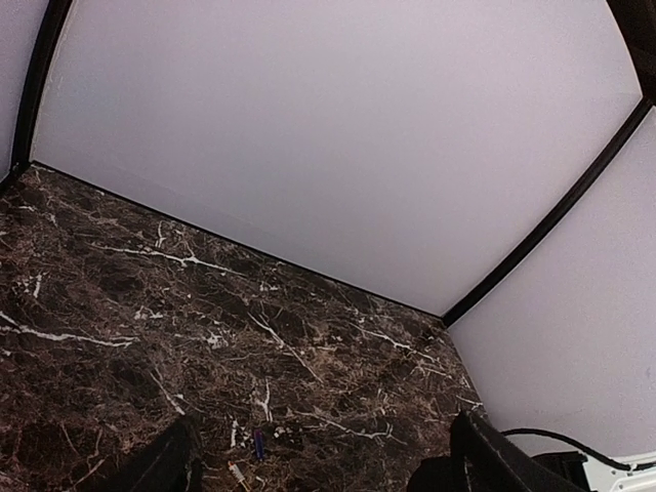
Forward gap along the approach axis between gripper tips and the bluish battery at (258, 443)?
around 19.8 cm

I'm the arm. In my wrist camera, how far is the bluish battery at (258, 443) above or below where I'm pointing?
down by 30.1 cm

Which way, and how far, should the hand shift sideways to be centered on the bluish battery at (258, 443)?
left by 8.0 cm

